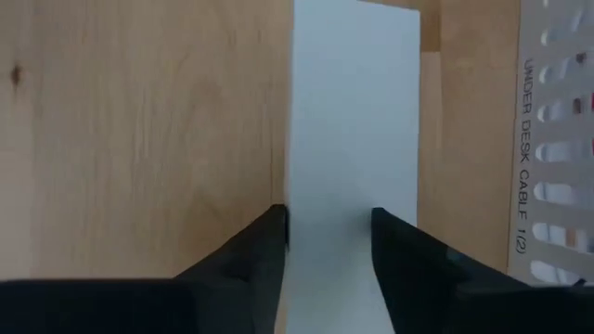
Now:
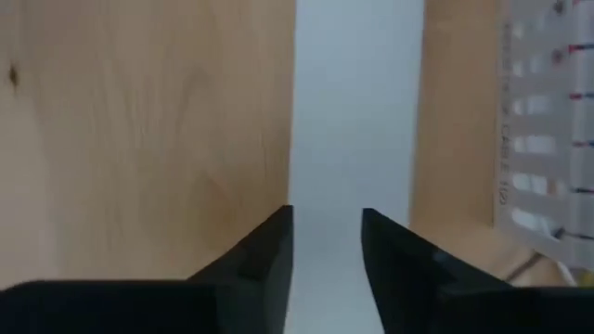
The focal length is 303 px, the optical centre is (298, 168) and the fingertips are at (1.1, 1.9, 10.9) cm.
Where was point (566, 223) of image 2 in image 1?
[587, 275]
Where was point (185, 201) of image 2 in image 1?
[176, 217]
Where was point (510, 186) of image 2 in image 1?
[529, 234]
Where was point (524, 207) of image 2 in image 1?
[543, 258]
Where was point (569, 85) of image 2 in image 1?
out of view
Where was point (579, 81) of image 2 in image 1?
out of view
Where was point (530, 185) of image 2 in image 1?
[548, 234]
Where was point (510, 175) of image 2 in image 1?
[528, 224]
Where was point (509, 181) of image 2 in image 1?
[527, 229]
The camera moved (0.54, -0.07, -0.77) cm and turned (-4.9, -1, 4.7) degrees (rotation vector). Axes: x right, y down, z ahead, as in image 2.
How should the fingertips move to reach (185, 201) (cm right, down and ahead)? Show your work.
Same point in image 1: (176, 217)
Lens distortion: small
Corrected for the turn = (176, 217) rotated by (4.9, 1, -4.7) degrees = (187, 200)
Shift in x = 187 − 185 = 2 px, too small to triangulate
Estimated depth ≈ 13.7 cm
Right of the camera = (x − centre x) × depth ÷ focal length = (185 − 298) × 13.7 ÷ 303 = -5.1 cm
Down from the camera = (y − centre y) × depth ÷ focal length = (201 − 168) × 13.7 ÷ 303 = 1.5 cm
Offset = (right, down, depth) − fingertips = (-5.1, 1.5, 13.7) − (1.1, 1.9, 10.9) = (-6.2, -0.4, 2.8) cm
Between the fingers? no
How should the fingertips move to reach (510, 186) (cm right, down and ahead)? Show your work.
Same point in image 1: (529, 234)
Lens distortion: small
Corrected for the turn = (529, 234) rotated by (4.9, 1, -4.7) degrees = (538, 189)
Shift in x = 538 − 510 = 28 px
Pixels from centre = 538 − 298 = 240 px
Depth = (focal length × move right − pixels from centre × move ahead) ÷ shift = (303 × 0.54 − 240 × (-0.77)) ÷ 28 = (163.62 − (-184.8)) ÷ 28 = 348.42 ÷ 28 = 12.4 cm
Right of the camera ≈ 8.8 cm
Down from the camera ≈ 0.7 cm
Offset = (right, down, depth) − fingertips = (8.8, 0.7, 12.4) − (1.1, 1.9, 10.9) = (7.7, -1.2, 1.5) cm
Between the fingers? no
